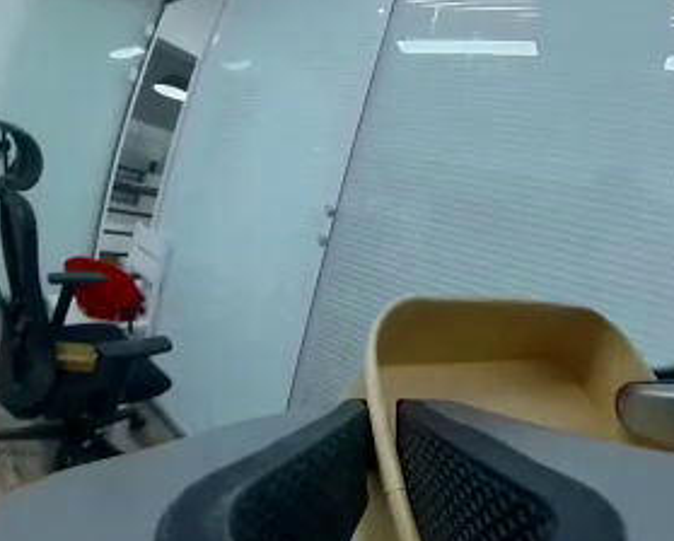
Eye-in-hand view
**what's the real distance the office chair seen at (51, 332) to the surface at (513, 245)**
Going straight from the office chair seen at (51, 332) to the surface at (513, 245) covers 125.1 centimeters.

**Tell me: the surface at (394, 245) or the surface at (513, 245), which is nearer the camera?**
In the comparison between the surface at (394, 245) and the surface at (513, 245), the closer to the camera is the surface at (513, 245).

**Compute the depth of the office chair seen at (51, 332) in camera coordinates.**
From the lens, the office chair seen at (51, 332) is about 90.9 centimeters away.

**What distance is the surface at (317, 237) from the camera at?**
The surface at (317, 237) appears at a camera distance of 115.4 centimeters.

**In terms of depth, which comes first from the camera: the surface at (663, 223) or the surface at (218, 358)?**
Of the two, the surface at (663, 223) and the surface at (218, 358), the one nearest the camera is the surface at (663, 223).

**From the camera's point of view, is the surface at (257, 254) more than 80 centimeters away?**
Yes

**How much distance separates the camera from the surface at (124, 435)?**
The range from the camera to the surface at (124, 435) is 144.2 centimeters.

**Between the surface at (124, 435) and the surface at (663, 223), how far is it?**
The Euclidean distance from the surface at (663, 223) to the surface at (124, 435) measures 199.6 centimeters.

